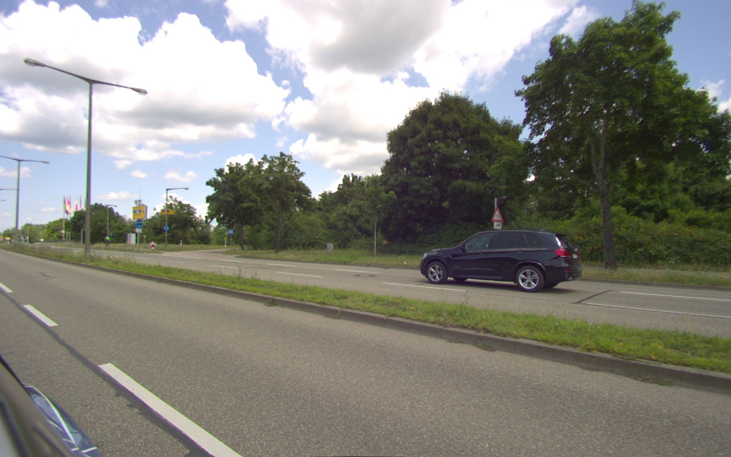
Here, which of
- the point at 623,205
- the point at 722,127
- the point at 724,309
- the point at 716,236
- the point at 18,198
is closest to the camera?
the point at 724,309

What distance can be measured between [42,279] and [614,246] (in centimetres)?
1791

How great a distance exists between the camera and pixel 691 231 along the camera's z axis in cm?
1908

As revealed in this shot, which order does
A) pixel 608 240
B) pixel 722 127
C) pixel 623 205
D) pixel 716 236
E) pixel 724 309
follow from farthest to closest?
pixel 623 205 → pixel 716 236 → pixel 722 127 → pixel 608 240 → pixel 724 309

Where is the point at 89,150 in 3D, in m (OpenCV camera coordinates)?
(-15.00, -4.15, 21.09)

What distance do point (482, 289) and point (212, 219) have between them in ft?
231

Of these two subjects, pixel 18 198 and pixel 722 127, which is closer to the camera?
pixel 722 127

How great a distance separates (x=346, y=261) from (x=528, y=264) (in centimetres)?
1451

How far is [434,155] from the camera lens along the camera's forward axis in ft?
88.0

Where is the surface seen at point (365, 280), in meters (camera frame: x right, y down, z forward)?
(0.20, 1.81, 13.25)

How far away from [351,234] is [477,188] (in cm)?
1502

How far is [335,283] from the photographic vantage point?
11937mm

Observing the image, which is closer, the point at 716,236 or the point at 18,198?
the point at 716,236

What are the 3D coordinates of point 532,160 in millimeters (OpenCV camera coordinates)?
(8438, -3173, 18604)

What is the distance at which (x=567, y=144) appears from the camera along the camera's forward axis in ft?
63.1

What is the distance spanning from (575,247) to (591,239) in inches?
16.6

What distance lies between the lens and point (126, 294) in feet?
31.1

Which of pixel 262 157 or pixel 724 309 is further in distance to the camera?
pixel 262 157

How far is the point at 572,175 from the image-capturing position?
1742cm

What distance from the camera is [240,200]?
5032cm

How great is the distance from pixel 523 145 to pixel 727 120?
781cm

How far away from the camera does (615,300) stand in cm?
904

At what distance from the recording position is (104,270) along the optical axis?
15785mm
